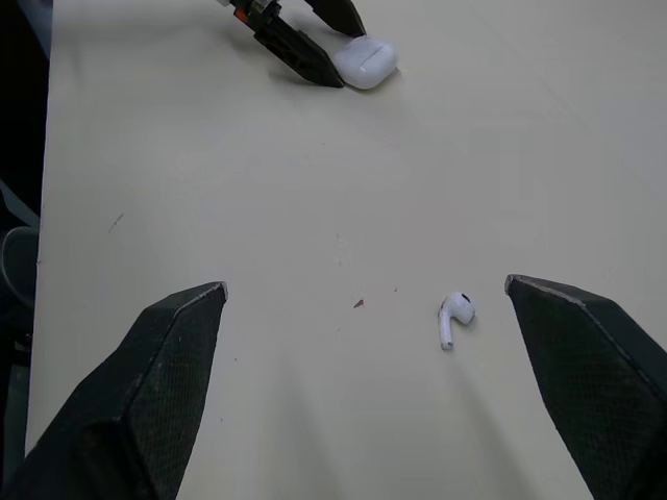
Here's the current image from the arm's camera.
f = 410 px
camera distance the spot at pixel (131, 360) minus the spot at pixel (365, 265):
-161mm
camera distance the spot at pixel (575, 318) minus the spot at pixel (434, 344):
-124mm
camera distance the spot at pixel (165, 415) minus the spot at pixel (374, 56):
-245mm
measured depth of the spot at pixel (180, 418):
72mm
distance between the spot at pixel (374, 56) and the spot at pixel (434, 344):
228mm
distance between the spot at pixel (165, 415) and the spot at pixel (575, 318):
74mm
